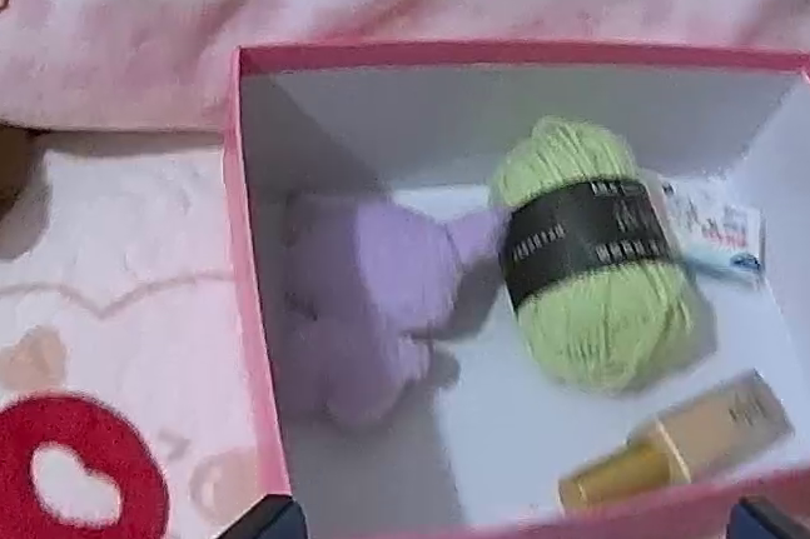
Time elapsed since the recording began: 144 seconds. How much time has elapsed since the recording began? 144 seconds
Which is nearer to the camera, would you say: the green yarn ball at (600, 263) or the small white-and-blue packet at (719, 231)? the green yarn ball
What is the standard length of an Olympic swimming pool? 50 metres
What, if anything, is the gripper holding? Nothing
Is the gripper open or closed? Open
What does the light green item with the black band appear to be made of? It appears to be made of soft yarn.
What's the grasp width for the green yarn ball at (600, 263)? 7.5 cm
The green yarn ball at (600, 263) — how long is it? 12.0 cm
Can you tell how far the gold bottle at (681, 457) is from the camera? 39.0 cm
